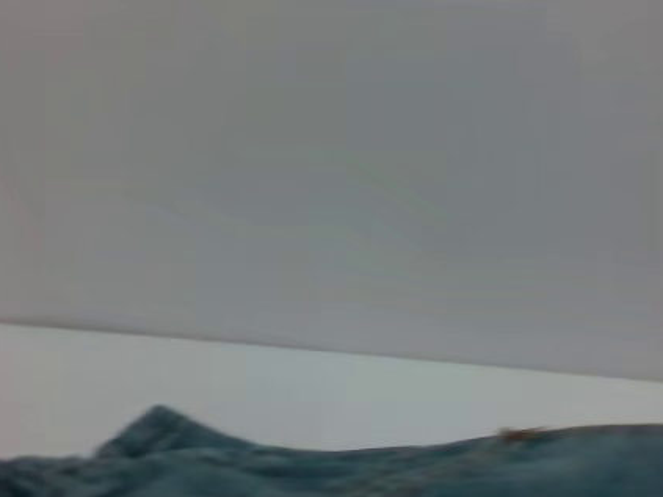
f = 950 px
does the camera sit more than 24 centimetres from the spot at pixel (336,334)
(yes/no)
Yes.
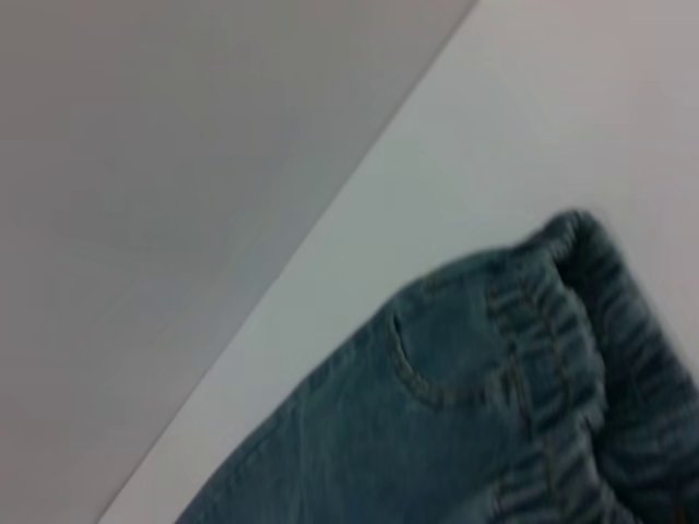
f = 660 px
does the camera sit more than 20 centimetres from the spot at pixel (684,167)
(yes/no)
Yes.
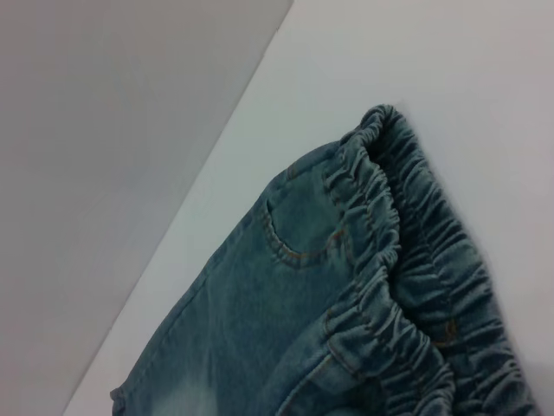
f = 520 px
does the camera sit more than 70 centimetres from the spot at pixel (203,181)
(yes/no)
No.
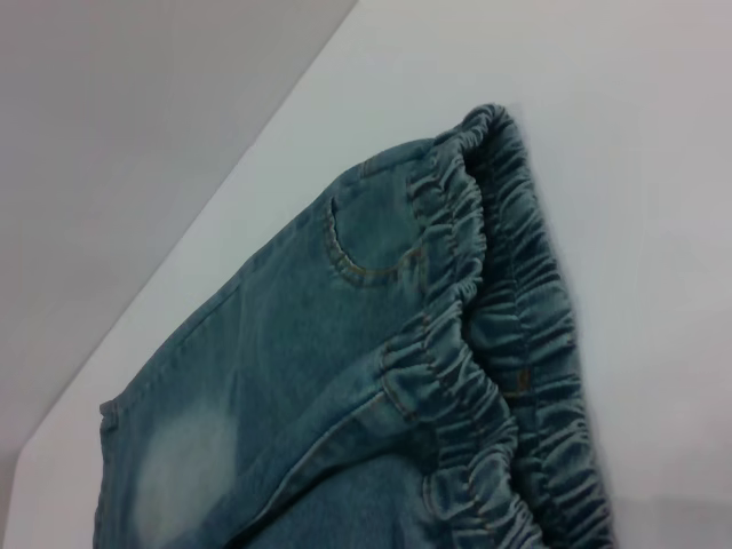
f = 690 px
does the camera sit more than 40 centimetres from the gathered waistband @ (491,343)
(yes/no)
No.
